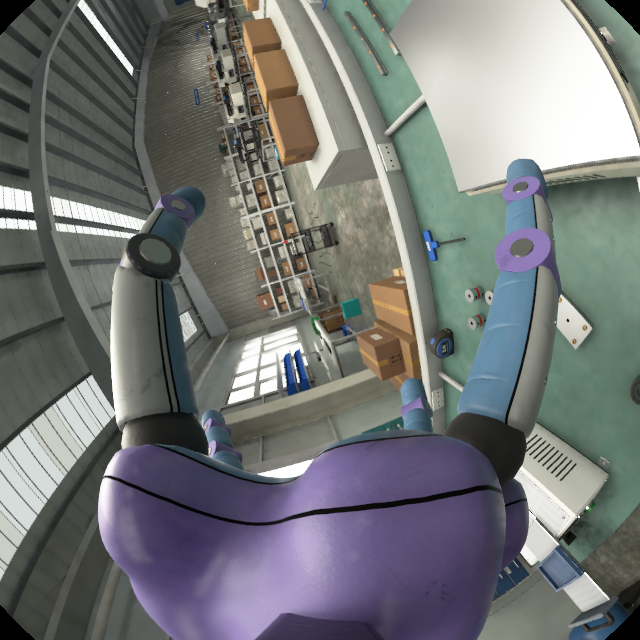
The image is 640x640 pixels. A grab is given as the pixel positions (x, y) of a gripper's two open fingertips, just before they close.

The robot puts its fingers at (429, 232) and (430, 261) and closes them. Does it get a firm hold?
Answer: No

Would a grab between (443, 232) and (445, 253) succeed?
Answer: Yes

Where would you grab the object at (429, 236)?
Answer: [[438, 233], [440, 255]]

